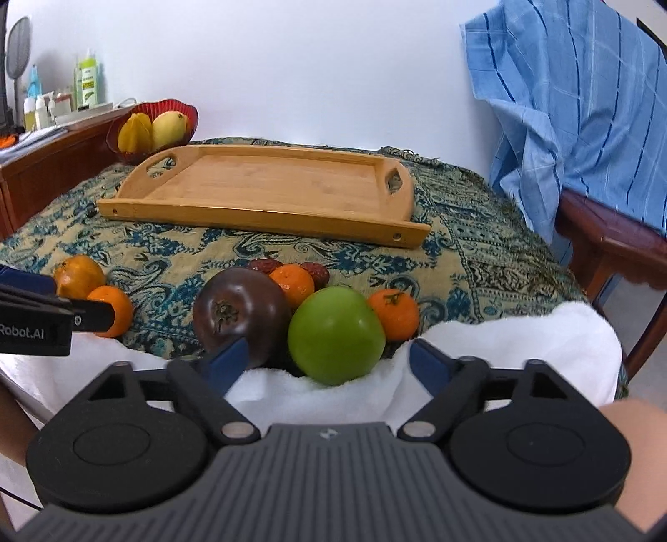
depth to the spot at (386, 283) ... 0.261 m
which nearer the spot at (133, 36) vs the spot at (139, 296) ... The spot at (139, 296)
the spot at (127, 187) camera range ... 0.321 m
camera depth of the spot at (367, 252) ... 0.293 m
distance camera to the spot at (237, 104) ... 0.719 m
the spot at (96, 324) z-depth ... 0.132 m
